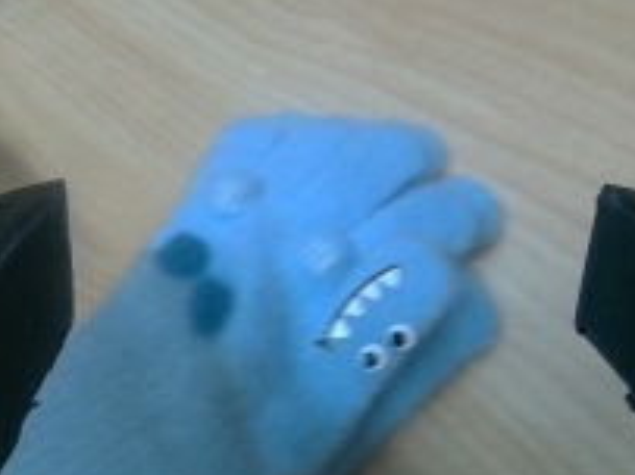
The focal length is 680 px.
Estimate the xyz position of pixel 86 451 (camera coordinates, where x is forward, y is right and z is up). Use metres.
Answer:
(0.153, -0.052, -0.048)

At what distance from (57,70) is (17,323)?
7.50 inches

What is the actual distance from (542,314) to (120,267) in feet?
0.375

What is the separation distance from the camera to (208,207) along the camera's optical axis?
176 millimetres

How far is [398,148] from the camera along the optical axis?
0.632 feet

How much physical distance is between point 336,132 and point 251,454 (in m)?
0.093

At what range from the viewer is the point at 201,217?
0.174m

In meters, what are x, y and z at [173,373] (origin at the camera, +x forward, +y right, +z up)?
(0.156, -0.033, -0.031)

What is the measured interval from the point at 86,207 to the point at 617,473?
0.158m

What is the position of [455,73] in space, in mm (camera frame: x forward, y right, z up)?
(214, 43, 52)

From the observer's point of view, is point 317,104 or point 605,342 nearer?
point 605,342

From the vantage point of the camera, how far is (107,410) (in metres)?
0.156

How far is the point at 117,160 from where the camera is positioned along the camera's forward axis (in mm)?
217

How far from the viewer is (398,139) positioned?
19.5 centimetres

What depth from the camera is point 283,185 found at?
0.182 meters

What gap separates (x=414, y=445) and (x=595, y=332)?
0.070 m

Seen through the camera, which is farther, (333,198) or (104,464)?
(333,198)

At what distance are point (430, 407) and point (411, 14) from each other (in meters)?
0.134

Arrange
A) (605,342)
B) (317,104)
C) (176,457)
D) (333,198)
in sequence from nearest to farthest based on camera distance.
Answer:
1. (605,342)
2. (176,457)
3. (333,198)
4. (317,104)

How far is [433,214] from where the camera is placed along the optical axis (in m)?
0.180

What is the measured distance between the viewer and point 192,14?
249 mm

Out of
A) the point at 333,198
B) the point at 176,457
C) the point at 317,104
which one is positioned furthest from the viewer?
the point at 317,104

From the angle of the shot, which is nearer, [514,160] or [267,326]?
[267,326]
